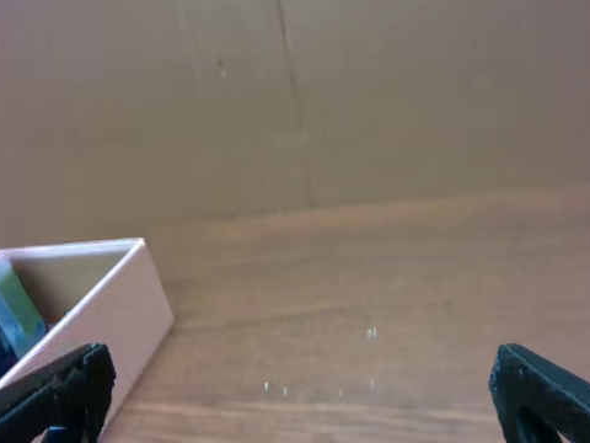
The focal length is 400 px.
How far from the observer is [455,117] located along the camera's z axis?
1.810 ft

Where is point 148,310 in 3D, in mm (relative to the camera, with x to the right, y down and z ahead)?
(-143, 87, 389)

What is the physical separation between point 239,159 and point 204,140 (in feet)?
0.20

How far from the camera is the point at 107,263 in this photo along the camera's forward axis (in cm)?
41.5

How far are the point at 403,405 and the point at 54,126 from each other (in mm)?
663

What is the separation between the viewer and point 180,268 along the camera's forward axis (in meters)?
0.54

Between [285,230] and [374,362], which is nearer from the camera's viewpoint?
[374,362]

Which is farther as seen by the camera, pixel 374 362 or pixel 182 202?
pixel 182 202

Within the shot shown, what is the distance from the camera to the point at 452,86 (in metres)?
0.53

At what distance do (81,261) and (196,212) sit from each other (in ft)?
0.92

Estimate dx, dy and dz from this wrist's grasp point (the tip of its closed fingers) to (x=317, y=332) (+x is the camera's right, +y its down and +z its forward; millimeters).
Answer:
(22, 72, 287)

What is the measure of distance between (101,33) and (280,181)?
33.6cm

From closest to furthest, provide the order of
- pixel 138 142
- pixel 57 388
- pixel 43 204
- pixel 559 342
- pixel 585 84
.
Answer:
pixel 57 388 < pixel 559 342 < pixel 585 84 < pixel 138 142 < pixel 43 204

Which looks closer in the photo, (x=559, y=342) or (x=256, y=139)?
(x=559, y=342)

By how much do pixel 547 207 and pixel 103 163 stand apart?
674 millimetres

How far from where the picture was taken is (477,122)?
0.55 m

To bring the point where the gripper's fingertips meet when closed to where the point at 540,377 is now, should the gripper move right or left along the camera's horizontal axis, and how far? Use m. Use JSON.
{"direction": "right", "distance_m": 0.047}

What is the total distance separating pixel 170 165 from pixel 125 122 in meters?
0.09

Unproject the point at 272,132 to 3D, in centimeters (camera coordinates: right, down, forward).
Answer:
(-3.4, -13.4, 60.1)

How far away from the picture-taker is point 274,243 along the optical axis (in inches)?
22.12

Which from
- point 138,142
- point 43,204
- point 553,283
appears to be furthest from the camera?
point 43,204

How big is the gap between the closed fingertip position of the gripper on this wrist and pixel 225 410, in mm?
261

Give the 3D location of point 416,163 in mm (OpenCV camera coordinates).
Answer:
(179, -87, 590)

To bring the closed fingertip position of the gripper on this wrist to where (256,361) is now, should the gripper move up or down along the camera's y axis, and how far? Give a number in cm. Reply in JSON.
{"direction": "down", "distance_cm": 9.2}

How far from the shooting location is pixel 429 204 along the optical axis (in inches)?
23.04

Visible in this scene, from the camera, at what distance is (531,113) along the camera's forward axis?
534 mm

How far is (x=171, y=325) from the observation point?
1.418ft
